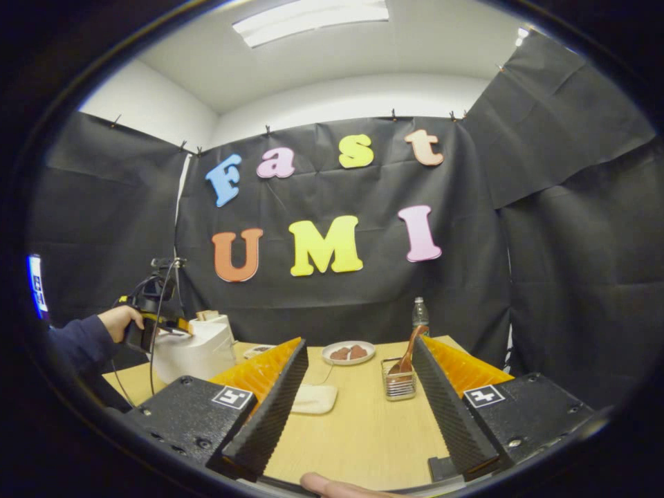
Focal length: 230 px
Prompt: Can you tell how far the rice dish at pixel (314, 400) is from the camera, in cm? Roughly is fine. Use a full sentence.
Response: The rice dish at pixel (314, 400) sits 44 cm from the camera.

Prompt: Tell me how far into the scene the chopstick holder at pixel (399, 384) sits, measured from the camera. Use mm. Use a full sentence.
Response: Looking through the camera, the chopstick holder at pixel (399, 384) is about 392 mm away.

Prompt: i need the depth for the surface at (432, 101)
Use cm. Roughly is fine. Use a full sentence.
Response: In this image, the depth of the surface at (432, 101) is roughly 138 cm.

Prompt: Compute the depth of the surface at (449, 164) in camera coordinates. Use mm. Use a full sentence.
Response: The distance between the lens and the surface at (449, 164) is 996 mm.

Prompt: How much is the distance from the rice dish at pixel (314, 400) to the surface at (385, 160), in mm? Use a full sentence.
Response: The distance from the rice dish at pixel (314, 400) to the surface at (385, 160) is 1269 mm.

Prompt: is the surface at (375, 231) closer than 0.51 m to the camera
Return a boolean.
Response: False

